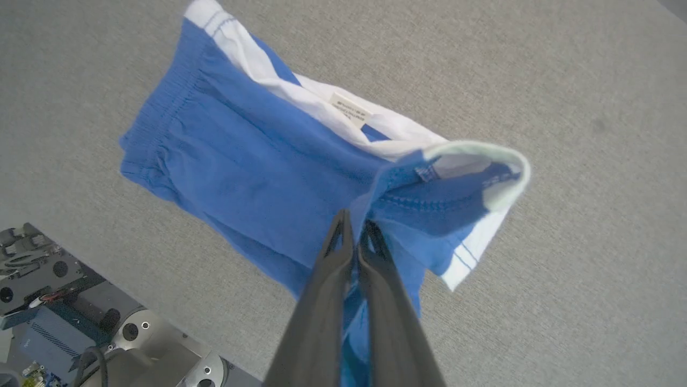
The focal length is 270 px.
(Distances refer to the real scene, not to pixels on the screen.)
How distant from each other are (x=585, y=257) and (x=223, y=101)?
0.284 metres

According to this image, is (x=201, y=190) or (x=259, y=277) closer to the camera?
(x=201, y=190)

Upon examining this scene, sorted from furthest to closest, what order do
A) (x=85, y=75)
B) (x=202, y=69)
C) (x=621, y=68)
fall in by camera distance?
(x=621, y=68), (x=85, y=75), (x=202, y=69)

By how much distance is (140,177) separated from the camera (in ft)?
0.563

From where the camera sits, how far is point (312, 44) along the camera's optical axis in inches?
7.52

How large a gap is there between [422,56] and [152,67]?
19.6cm

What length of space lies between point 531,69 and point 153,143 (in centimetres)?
27.5

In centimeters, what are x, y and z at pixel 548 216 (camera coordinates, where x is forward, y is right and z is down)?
(19.6, 15.3, 1.8)

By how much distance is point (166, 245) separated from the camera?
192mm

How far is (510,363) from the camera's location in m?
0.196

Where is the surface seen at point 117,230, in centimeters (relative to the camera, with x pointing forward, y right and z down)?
(19.4, -16.9, 2.9)

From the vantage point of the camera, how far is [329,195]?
167 millimetres

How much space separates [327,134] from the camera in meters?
0.166

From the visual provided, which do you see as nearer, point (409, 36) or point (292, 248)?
point (292, 248)

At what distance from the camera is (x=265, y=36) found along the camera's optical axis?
0.622ft

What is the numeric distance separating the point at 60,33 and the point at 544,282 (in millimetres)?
411

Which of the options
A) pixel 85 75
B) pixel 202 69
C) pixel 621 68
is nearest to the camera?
pixel 202 69

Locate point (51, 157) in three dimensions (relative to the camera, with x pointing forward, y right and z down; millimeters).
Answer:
(191, -221, -26)

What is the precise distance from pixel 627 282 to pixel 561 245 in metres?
0.071

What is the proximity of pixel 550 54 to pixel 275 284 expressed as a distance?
0.904ft

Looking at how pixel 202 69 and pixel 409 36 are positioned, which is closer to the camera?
pixel 202 69

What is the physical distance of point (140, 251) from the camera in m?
0.194

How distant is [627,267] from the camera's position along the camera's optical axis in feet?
0.664
